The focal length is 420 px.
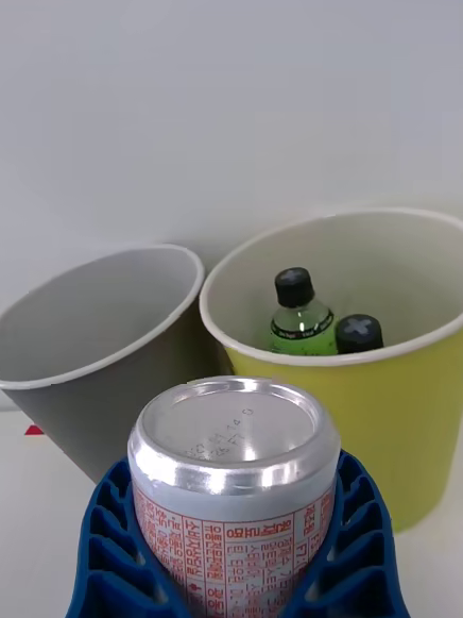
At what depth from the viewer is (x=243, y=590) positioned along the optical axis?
3.46 inches

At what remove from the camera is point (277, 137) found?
0.35m

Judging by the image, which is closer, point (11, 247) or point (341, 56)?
point (341, 56)

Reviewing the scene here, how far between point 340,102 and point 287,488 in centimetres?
32.2

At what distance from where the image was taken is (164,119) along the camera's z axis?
358 millimetres

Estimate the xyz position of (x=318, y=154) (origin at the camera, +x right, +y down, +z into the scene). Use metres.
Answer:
(0.073, -0.129, 0.350)

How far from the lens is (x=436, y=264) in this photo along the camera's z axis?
1.048 feet

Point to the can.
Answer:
[235, 475]

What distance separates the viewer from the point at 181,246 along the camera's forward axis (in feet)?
1.38

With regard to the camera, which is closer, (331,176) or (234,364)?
(234,364)

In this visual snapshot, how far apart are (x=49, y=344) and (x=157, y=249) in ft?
0.46

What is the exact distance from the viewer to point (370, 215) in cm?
35.1

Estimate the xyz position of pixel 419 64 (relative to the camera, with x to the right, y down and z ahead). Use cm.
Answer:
(13.8, -17.9, 30.4)

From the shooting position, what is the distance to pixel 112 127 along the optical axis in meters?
0.37

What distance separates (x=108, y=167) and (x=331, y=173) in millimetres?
202

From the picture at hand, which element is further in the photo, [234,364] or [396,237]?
[396,237]

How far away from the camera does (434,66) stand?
30.3 centimetres

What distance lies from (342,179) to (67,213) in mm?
267
